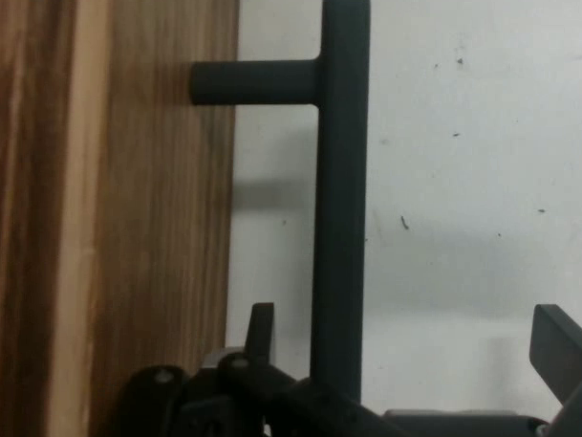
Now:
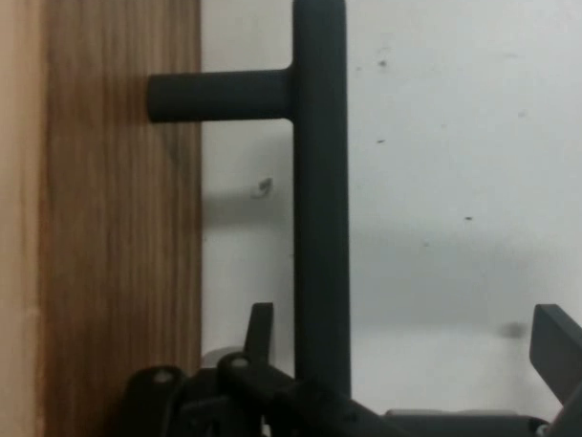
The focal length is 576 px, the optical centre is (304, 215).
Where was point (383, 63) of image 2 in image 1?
[461, 61]
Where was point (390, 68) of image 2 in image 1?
[467, 67]
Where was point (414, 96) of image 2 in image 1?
[493, 91]
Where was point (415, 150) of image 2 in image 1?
[492, 143]
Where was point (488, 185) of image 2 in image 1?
[564, 179]
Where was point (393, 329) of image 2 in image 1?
[464, 313]
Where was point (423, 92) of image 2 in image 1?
[502, 88]
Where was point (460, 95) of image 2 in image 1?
[538, 92]
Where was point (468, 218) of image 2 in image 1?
[543, 210]
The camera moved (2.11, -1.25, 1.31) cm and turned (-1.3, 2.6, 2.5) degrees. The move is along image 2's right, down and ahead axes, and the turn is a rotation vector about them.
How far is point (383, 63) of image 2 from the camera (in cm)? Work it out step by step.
Same point in image 1: (461, 61)
Lens distortion: small
With the camera's turn undone = (461, 61) rotated by (1.3, -2.6, -2.5) degrees = (427, 43)
Disparity in x = 427 − 383 = 44 px
Pixels from centre = 427 − 304 = 123 px
Depth = (focal length × move right − pixels from centre × move ahead) ÷ disparity = (576 × 2.11 − 123 × 1.31) ÷ 44 = (1215.36 − 161.13) ÷ 44 = 1054.23 ÷ 44 = 24.0 cm
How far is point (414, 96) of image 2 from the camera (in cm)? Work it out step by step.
Same point in image 1: (493, 91)
Lens distortion: small
With the camera's turn undone = (493, 91) rotated by (1.3, -2.6, -2.5) degrees = (460, 72)
Disparity in x = 460 − 414 = 46 px
Pixels from centre = 460 − 304 = 156 px
Depth = (focal length × move right − pixels from centre × move ahead) ÷ disparity = (576 × 2.11 − 156 × 1.31) ÷ 46 = (1215.36 − 204.36) ÷ 46 = 1011 ÷ 46 = 22.0 cm
